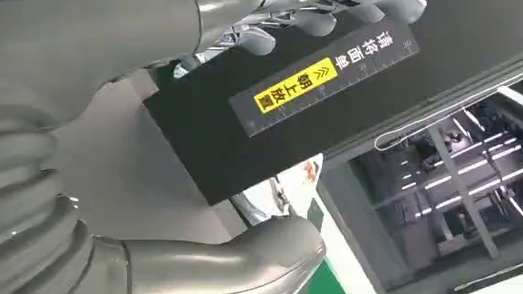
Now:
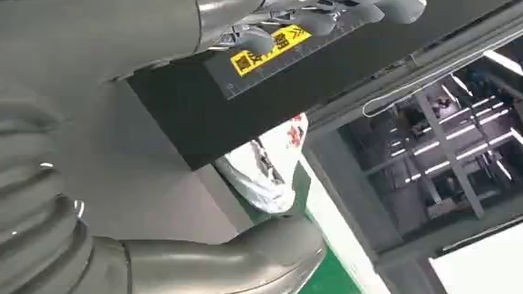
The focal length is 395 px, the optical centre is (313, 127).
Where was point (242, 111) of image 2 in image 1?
[262, 148]
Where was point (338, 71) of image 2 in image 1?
[358, 112]
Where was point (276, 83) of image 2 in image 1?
[297, 122]
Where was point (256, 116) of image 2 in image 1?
[276, 154]
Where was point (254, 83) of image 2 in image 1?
[276, 120]
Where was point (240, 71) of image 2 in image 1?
[263, 109]
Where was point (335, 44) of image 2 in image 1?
[357, 85]
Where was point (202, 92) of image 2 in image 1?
[224, 128]
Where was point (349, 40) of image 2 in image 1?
[370, 82]
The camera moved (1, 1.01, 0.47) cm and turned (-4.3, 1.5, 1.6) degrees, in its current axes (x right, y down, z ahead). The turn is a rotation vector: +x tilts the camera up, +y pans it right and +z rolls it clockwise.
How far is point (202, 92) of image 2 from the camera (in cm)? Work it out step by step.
Same point in image 1: (224, 128)
Lens distortion: small
Without the rotation = (224, 128) rotated by (4.3, -1.5, -1.6) degrees = (212, 101)
Parallax in x = 212 - 202 = 10 px
Pixels from centre = 212 - 313 = -101 px
Depth = (focal length * move right - pixels from centre * move ahead) / parallax = (395 * 1 - (-101) * 0.47) / 10 = (395 - (-47.47)) / 10 = 442.47 / 10 = 44.2 cm
